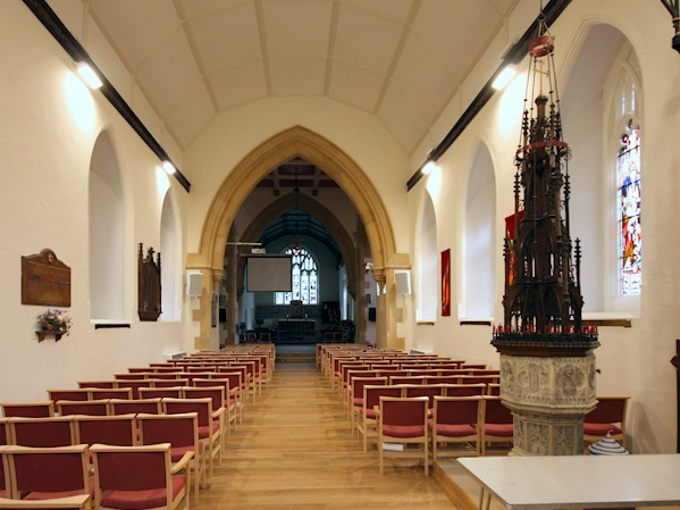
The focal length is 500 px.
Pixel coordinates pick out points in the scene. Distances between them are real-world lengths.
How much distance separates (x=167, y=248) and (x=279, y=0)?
605cm

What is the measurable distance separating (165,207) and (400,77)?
19.7 ft

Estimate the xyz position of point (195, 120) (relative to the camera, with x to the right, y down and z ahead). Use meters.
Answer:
(-3.51, -3.24, 12.10)

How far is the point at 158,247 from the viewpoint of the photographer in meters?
10.1

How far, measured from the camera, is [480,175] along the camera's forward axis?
31.8ft

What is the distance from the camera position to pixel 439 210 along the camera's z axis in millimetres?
10957

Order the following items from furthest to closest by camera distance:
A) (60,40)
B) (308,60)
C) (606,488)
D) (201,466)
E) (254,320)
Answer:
(254,320)
(308,60)
(60,40)
(201,466)
(606,488)

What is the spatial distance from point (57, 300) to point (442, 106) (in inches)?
322

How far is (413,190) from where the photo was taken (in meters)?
13.2

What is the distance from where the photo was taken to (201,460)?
417 centimetres

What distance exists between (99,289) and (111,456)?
6425 millimetres

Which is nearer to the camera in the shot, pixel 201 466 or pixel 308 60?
pixel 201 466

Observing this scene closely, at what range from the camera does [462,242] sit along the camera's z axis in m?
9.60

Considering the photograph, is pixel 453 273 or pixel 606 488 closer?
pixel 606 488

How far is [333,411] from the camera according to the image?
7.05m

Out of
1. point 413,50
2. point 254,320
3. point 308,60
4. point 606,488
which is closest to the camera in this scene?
point 606,488

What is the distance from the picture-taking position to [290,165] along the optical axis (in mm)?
18024

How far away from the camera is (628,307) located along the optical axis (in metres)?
5.99

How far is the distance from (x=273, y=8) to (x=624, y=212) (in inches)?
266

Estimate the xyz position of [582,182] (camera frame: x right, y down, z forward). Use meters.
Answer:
(3.09, -0.92, 6.69)

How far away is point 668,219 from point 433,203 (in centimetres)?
714

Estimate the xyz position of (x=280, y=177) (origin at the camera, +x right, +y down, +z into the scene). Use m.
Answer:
(-2.23, -2.87, 18.80)

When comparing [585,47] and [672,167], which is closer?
[672,167]
